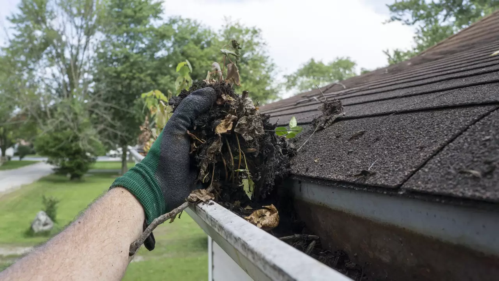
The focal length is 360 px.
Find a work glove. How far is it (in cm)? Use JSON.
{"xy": [167, 162], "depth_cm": 43.3}
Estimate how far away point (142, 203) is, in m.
0.412
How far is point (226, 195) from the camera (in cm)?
43.7
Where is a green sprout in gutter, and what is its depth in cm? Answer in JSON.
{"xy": [289, 130], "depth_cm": 47.4}
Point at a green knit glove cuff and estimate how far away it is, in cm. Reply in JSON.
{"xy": [144, 187], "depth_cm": 42.0}
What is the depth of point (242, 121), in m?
0.417
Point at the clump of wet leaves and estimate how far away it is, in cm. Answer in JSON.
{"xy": [238, 151], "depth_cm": 43.0}
